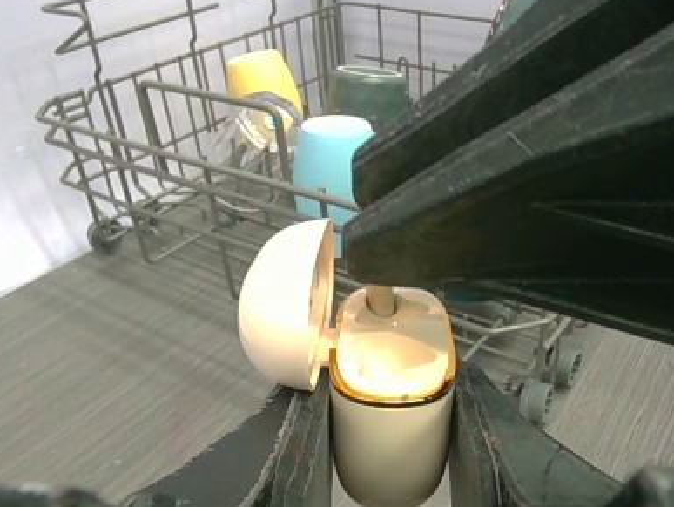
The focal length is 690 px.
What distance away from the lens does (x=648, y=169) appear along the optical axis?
102 mm

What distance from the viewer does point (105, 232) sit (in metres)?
0.706

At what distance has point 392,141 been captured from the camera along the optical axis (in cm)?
13.1

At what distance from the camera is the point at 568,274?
4.86 inches

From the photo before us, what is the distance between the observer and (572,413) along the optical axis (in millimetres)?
457

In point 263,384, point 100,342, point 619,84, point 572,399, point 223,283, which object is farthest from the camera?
point 223,283

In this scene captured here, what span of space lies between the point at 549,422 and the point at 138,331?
343 mm

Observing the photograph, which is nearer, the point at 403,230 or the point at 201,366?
the point at 403,230

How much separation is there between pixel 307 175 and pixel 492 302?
0.183 meters

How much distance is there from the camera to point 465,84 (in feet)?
0.395

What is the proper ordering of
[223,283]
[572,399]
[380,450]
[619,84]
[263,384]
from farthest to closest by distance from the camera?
[223,283] > [263,384] > [572,399] > [380,450] > [619,84]

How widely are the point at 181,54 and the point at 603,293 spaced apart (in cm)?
70.5

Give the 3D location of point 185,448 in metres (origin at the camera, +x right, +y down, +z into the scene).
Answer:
(-0.101, 0.131, 0.465)

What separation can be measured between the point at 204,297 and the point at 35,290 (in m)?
0.164

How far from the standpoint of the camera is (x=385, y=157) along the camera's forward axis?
0.434 ft

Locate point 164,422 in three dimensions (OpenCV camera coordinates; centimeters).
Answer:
(-12.0, 11.9, 48.9)

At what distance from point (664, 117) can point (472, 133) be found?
0.043 metres

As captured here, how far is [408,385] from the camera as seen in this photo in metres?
0.113

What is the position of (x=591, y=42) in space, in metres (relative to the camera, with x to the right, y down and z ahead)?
(0.041, -0.034, 0.109)

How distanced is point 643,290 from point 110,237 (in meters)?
0.651

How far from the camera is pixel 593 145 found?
9.4 cm

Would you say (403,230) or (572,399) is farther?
(572,399)

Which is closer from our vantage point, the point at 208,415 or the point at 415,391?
the point at 415,391
